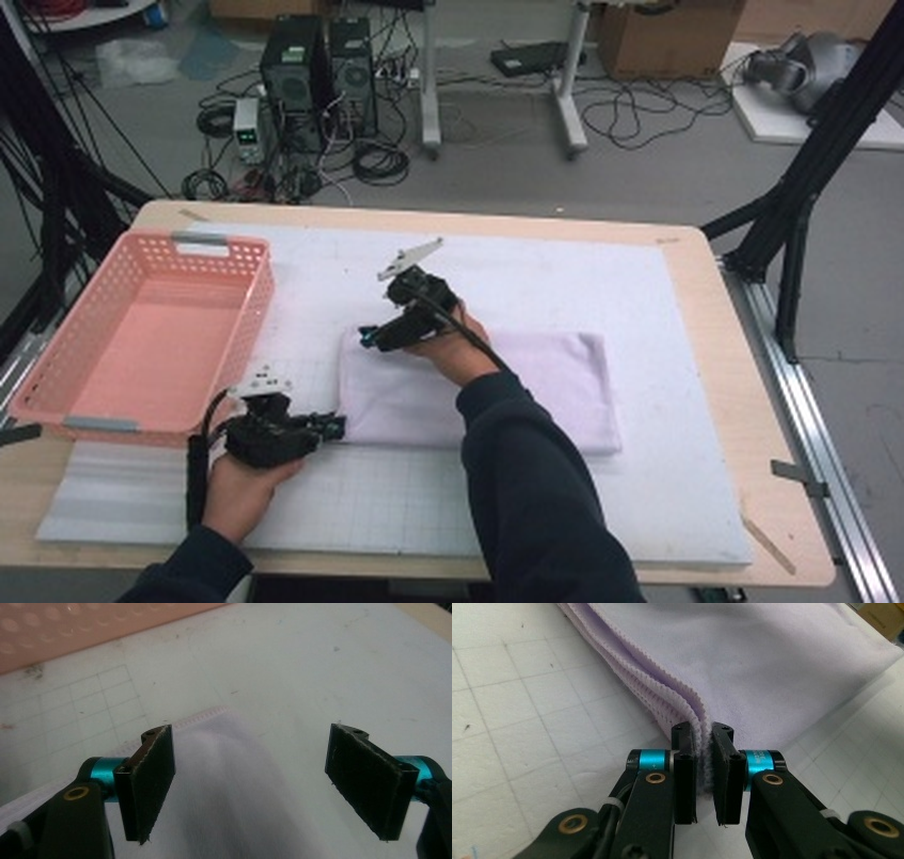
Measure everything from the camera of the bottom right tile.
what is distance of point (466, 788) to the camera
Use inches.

About 3.2 inches.

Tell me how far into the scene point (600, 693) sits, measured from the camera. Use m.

About 0.124 meters.

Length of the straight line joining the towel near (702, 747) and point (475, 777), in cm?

About 8.6 centimeters.

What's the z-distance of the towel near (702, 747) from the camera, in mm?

About 94 millimeters.

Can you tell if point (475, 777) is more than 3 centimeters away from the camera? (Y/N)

Y.

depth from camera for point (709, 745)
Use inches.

About 3.7 inches.

